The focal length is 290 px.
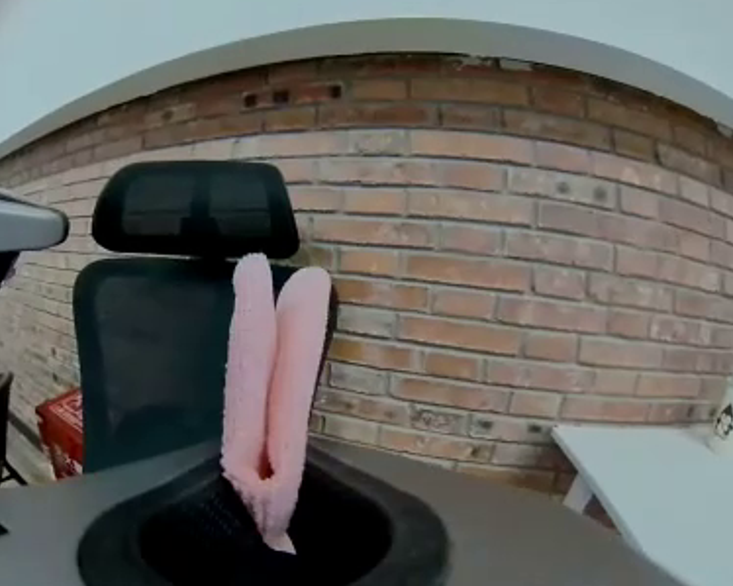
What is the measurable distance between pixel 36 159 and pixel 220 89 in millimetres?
946

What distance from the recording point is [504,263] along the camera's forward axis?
609 millimetres

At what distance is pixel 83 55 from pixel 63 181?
463 millimetres

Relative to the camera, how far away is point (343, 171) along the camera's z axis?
60.7cm

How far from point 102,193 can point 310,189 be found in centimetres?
42.0

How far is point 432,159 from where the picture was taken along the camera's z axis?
23.59 inches

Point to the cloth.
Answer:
[277,369]

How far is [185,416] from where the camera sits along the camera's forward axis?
474 mm

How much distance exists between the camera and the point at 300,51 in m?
0.515

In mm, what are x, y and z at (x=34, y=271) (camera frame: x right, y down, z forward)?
(-1263, -80, 668)

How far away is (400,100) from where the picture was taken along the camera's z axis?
0.589 metres

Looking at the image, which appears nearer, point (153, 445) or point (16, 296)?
point (153, 445)

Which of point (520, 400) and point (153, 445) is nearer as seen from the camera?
point (153, 445)

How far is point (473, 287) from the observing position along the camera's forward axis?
61.5 centimetres

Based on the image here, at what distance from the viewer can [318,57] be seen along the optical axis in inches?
22.88

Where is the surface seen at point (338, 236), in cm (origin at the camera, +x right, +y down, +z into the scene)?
(-5.7, -12.0, 61.8)

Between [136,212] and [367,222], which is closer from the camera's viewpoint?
[136,212]

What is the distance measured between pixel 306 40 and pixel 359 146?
0.247m
